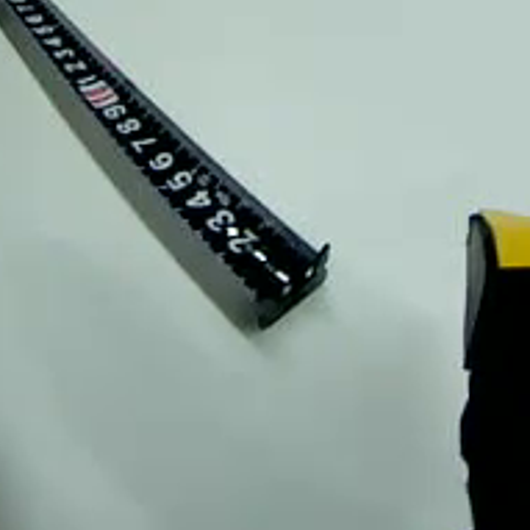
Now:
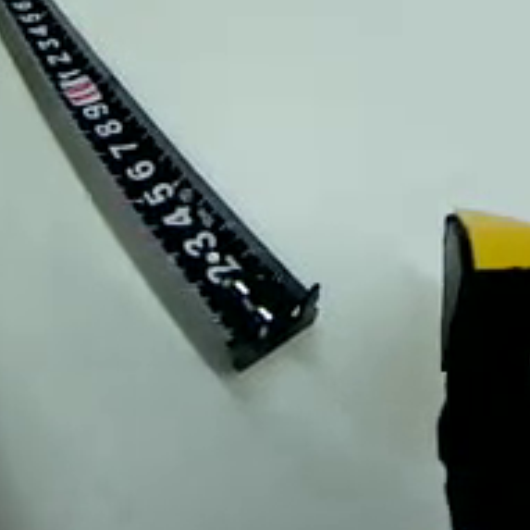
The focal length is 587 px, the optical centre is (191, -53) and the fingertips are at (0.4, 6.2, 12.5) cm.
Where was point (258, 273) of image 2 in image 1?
[273, 242]
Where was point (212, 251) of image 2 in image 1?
[231, 226]
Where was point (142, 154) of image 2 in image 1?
[161, 146]
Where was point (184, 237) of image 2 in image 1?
[206, 216]
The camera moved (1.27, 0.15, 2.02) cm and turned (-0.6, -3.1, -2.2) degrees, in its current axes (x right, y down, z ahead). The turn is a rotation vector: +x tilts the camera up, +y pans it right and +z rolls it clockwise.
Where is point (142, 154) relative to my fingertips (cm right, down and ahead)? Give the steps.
Match in image 1: (161, 146)
Lens distortion: small
With the camera's turn undone = (161, 146) rotated by (0.6, 3.1, 2.2) degrees = (185, 138)
Disparity in x = 185 - 142 = 43 px
Pixels from centre = 185 - 191 = -6 px
Depth = (focal length * move right - pixels from centre * move ahead) / disparity = (587 * 1.27 - (-6) * 2.02) / 43 = (745.49 - (-12.12)) / 43 = 757.61 / 43 = 17.6 cm
Right of the camera ~ -1.5 cm
Down from the camera ~ 6.5 cm
From the fingertips = (right, down, depth) - fingertips = (-1.5, 6.5, 17.6) - (0.4, 6.2, 12.5) = (-1.9, 0.3, 5.1) cm
Would the fingertips close on that exact spot? no
